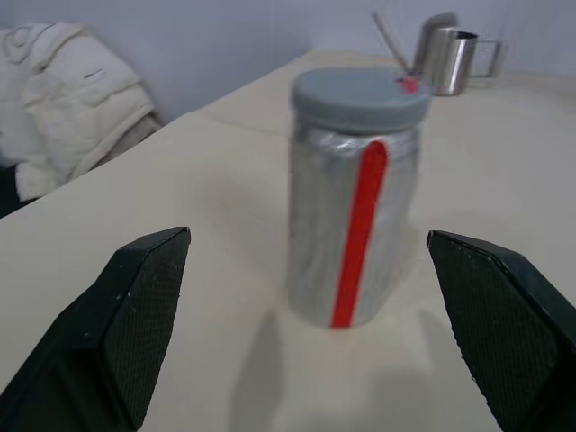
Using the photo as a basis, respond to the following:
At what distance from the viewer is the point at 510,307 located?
69 millimetres

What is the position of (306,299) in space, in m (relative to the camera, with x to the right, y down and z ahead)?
(0.009, 0.039, 0.168)

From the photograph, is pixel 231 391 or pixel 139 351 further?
pixel 231 391

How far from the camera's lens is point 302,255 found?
6.01 inches

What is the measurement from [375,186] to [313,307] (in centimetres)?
7.0

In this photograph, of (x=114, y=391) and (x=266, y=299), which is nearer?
(x=114, y=391)

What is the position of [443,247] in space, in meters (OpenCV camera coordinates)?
(0.042, 0.008, 0.096)

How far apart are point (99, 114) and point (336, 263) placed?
0.835 meters

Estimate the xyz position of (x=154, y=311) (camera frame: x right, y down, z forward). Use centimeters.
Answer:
(-2.8, 2.0, 7.5)

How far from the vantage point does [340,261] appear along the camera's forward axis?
5.67 inches

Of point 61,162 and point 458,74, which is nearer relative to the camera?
point 458,74

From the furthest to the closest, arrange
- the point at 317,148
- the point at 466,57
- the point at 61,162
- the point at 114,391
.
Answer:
the point at 61,162 → the point at 466,57 → the point at 317,148 → the point at 114,391

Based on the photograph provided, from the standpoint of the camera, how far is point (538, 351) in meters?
0.062

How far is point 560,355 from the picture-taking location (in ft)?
0.190

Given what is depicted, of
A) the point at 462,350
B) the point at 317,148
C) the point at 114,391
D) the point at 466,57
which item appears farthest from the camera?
the point at 466,57

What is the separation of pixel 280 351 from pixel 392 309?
0.060 metres

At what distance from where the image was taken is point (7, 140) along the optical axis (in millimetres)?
872

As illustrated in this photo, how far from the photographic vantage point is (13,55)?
0.826 metres

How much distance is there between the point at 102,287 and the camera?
0.217ft

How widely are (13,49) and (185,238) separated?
103.4 centimetres

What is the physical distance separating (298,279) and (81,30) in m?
0.984

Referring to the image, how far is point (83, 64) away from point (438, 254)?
95.3cm

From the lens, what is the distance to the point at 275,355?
6.31 inches
